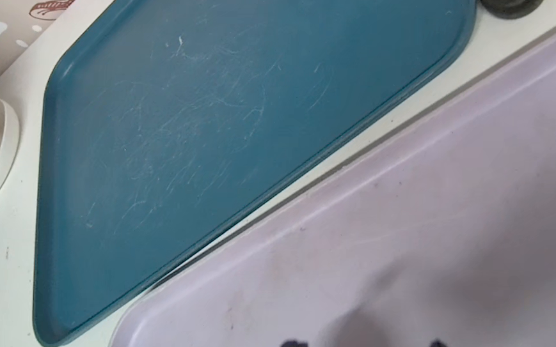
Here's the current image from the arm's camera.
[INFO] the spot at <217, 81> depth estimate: 0.319 metres
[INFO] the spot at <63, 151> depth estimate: 0.440 metres
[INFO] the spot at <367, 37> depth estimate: 0.241 metres
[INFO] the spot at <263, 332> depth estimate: 0.246 metres
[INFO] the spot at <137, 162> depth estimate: 0.357 metres
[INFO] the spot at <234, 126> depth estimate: 0.297 metres
